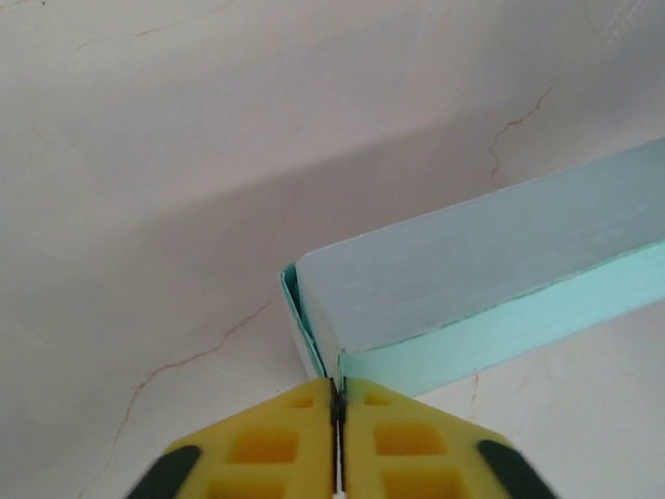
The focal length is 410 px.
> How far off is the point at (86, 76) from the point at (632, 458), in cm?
From the point at (632, 458) to the point at (86, 76) it is 36.6cm.
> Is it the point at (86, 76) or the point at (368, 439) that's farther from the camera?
Depth comparison of the point at (86, 76) and the point at (368, 439): the farther is the point at (86, 76).
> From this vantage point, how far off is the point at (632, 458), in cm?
The camera sees the point at (632, 458) at a depth of 18.5cm.
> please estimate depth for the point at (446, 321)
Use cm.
The point at (446, 321) appears at a camera distance of 9.0cm.
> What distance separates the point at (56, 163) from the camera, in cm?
Seen from the camera, the point at (56, 163) lies at a depth of 23.1cm.
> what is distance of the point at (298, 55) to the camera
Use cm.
Along the camera's viewing axis, the point at (298, 55) is 27.2cm out.
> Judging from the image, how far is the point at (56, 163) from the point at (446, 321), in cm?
The point at (446, 321) lies at a distance from the point at (56, 163) of about 24.0cm.
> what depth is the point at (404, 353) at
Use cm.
The depth of the point at (404, 353) is 9.2cm.
